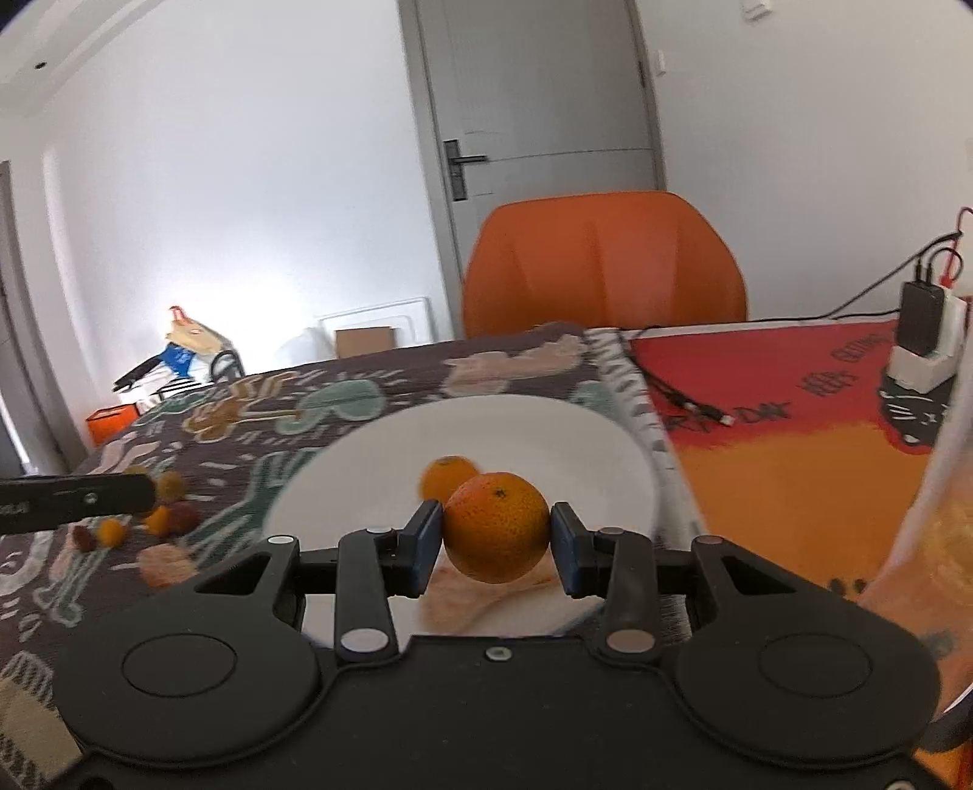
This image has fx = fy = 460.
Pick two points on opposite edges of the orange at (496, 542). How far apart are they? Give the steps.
Real size ~ 3.3 cm
Endpoints: (496, 472), (496, 583)
Apparent size = 583 - 472 = 111 px
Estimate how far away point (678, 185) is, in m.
1.384
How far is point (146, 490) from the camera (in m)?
0.148
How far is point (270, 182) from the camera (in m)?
1.509
